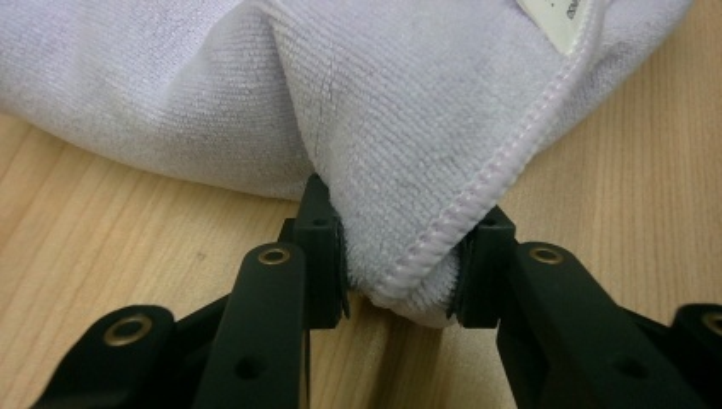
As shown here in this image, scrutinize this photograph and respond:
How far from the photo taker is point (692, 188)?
118 millimetres

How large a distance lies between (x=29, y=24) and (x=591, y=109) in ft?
0.582

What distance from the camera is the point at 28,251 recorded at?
115 millimetres

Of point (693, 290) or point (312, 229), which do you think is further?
point (693, 290)

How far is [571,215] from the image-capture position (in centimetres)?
11.5

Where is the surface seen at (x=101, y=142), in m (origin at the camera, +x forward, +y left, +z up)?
(0.104, 0.074, 0.018)

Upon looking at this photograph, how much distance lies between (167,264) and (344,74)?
0.079m

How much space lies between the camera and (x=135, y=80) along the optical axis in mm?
97

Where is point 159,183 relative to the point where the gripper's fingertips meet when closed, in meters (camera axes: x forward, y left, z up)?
(0.013, 0.078, 0.009)

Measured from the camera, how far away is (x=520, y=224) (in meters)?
0.114

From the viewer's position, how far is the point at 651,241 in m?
0.111

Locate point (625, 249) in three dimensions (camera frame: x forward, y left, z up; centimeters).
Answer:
(11.0, -7.9, -1.3)

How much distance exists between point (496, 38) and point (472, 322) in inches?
2.59

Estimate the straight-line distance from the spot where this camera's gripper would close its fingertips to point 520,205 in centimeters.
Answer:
4.1

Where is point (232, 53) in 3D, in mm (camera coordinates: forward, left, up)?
(90, 31, 37)

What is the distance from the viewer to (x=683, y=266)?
0.107m

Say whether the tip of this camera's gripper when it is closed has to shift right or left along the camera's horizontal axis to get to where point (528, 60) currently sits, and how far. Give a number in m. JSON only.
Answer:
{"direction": "right", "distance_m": 0.029}

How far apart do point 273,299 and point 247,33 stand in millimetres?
64

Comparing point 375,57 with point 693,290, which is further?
point 693,290

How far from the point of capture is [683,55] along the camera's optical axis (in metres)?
0.143

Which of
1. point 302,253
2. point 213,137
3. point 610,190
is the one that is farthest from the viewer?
point 610,190

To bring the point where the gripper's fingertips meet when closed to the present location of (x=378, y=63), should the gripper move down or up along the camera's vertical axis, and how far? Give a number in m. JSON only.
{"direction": "up", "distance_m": 0.032}

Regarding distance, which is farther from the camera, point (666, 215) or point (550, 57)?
point (666, 215)

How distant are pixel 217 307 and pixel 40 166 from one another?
109 millimetres

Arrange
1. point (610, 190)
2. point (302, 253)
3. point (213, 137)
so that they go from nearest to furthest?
1. point (302, 253)
2. point (213, 137)
3. point (610, 190)

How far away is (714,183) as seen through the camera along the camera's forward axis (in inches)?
4.68

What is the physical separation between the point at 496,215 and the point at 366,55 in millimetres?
45
